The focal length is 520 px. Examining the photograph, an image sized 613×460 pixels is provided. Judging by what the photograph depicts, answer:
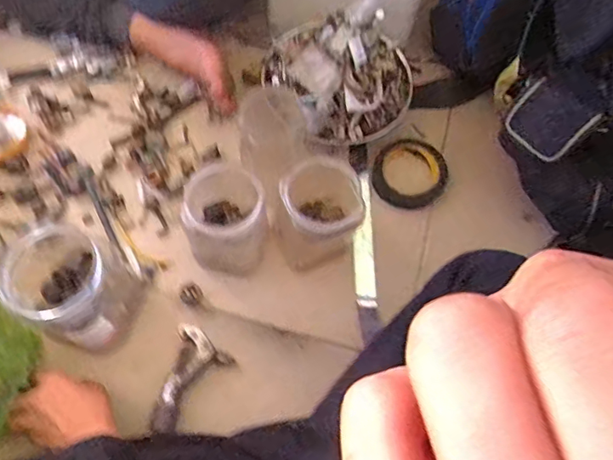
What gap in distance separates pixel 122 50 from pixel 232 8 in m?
0.19

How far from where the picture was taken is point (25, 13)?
809 mm

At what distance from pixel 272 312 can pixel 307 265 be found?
3.10 inches

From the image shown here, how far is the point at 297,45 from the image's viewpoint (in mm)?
713

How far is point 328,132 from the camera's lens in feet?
2.34

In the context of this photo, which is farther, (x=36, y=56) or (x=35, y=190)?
(x=36, y=56)

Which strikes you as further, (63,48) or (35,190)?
(63,48)

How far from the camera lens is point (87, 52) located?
2.641 feet

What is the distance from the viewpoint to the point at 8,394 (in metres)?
0.55

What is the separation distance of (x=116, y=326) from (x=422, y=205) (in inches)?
17.31

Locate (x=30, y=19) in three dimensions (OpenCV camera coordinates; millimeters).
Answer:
(-452, -344, 814)

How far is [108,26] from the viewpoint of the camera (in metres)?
0.80

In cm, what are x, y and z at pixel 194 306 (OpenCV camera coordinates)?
(-14.9, 10.1, 66.7)

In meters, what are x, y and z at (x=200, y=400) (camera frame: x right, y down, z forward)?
(-0.131, 0.210, 0.621)

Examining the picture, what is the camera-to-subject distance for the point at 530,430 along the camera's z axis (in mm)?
75

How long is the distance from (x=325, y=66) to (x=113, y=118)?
336mm

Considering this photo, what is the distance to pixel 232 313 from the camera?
2.225ft

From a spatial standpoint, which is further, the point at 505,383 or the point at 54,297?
the point at 54,297

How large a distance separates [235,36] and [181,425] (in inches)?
23.76

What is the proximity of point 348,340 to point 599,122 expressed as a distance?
40.9 cm

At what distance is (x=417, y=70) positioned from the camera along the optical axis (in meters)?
0.84

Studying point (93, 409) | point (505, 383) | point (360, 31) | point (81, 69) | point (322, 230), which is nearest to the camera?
point (505, 383)

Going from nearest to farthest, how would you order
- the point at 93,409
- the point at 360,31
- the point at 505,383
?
the point at 505,383, the point at 93,409, the point at 360,31
